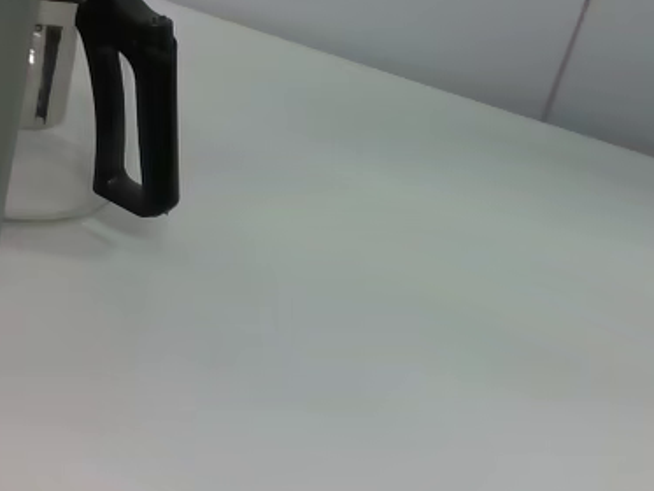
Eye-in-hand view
how far is the surface at 99,297 from the surface at 611,85 in real life Around 0.521 m, point to point.
How far apart, point to point, are the surface at 581,195 and the surface at 509,351? Estimated: 0.240 m.
How much is the distance from the surface at 561,46 to the surface at 607,234? Somewhere around 0.229 m.
From where the camera stands, is the surface at 611,85 or the surface at 607,234 closer? The surface at 607,234, by the look of it.
the surface at 549,230 vs the surface at 561,46, which is further away The surface at 561,46 is deeper.
Checking: how far is the surface at 99,297 from my camera right now? The camera is 0.459 m from the surface at 99,297.
What's the distance to the surface at 509,351 from the camera position? Depth: 0.506 m.
